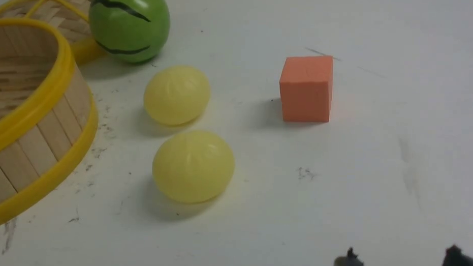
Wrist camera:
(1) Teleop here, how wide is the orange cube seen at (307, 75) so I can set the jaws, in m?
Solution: Something like 0.035 meters.
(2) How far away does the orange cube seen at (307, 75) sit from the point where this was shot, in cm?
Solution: 32.1 centimeters.
